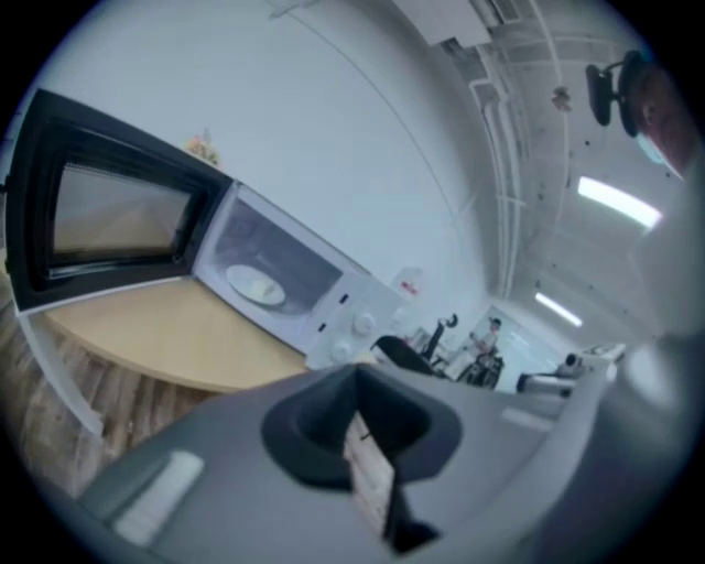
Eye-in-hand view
Input: Please report the distance between the lens and the surface at (468, 202).
Output: 183.6cm.
Input: In three-dimensional space, how far apart are the surface at (464, 213) and the surface at (348, 291)?
Output: 230.7cm.
Input: The surface at (348, 291) — depth?
Output: 32.0cm.
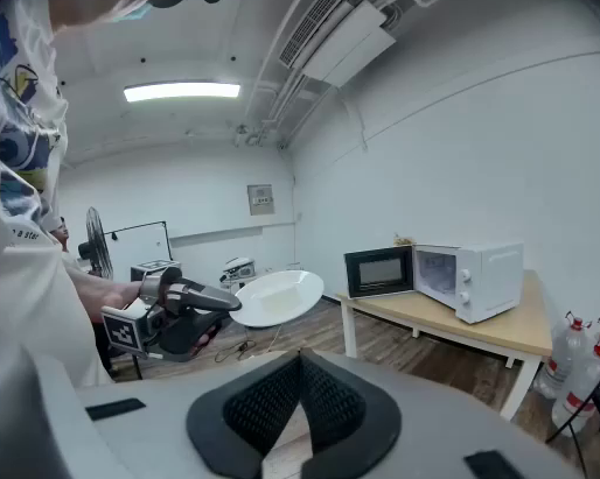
Input: Please report the distance between the lens and the surface at (300, 311).
Output: 21.3cm.
Input: In three-dimensional space, how far apart are the surface at (320, 162) and the surface at (300, 311)?
Output: 278.3cm.
Input: The surface at (167, 286) — depth?
Output: 21.8cm.
